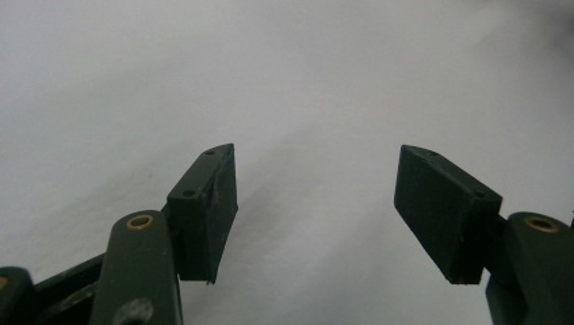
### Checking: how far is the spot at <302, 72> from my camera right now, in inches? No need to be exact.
7

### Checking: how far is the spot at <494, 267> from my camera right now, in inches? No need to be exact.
3

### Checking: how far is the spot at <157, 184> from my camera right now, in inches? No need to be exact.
5

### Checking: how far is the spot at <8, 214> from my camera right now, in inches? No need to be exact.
5

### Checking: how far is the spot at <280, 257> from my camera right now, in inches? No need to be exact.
5

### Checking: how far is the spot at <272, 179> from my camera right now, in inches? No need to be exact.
6

